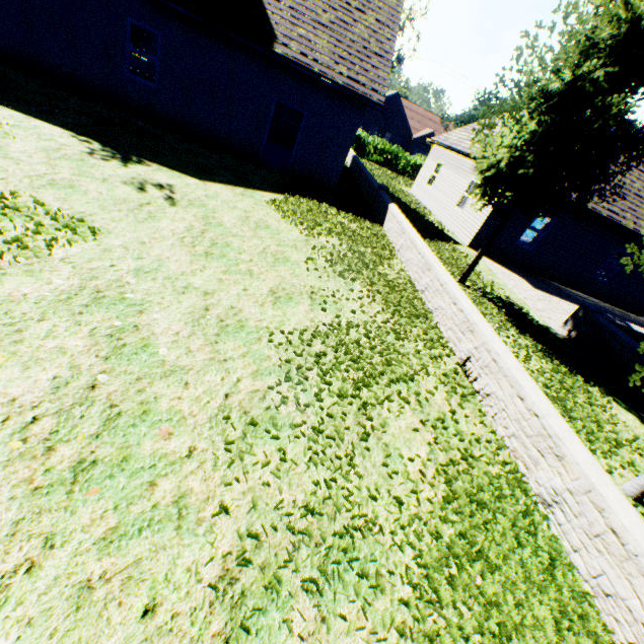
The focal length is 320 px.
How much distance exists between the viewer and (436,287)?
24.3ft

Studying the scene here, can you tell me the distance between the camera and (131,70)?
1872 centimetres

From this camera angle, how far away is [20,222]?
14.7 ft

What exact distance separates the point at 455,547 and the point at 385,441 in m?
1.18

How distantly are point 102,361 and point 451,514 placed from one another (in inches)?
154

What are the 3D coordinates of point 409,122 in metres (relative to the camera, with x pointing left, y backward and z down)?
(-14.43, -53.43, -32.98)

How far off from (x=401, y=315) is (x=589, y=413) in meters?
4.18

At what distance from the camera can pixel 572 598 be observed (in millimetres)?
3142

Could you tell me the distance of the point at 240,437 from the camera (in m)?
3.20

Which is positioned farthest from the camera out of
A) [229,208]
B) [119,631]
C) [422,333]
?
[229,208]

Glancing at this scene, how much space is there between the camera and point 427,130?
53.1 meters

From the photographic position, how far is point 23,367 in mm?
2933

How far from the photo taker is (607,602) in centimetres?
310

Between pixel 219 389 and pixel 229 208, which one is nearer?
pixel 219 389

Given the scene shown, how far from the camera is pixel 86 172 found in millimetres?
6435

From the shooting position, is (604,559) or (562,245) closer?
(604,559)

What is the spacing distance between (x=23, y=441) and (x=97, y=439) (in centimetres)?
47

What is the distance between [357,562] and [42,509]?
2370 mm

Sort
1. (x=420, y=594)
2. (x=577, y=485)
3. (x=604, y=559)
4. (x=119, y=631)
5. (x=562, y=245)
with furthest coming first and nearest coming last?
(x=562, y=245) > (x=577, y=485) > (x=604, y=559) > (x=420, y=594) > (x=119, y=631)

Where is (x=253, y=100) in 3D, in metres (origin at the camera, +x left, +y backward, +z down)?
(2.47, -11.65, -7.95)

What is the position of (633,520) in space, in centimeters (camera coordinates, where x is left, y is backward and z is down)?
(-303, -315, 193)

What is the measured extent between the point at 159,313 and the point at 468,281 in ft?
31.2

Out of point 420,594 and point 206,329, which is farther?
point 206,329
